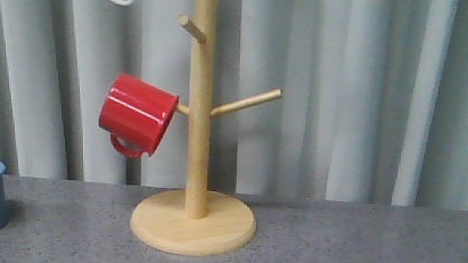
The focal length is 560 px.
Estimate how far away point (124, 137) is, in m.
0.617
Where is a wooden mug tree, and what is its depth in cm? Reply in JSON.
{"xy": [195, 221], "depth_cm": 65.6}
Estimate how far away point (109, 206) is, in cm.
70.5
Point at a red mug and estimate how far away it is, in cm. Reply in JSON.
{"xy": [137, 113], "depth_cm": 59.6}
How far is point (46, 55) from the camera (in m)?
0.728
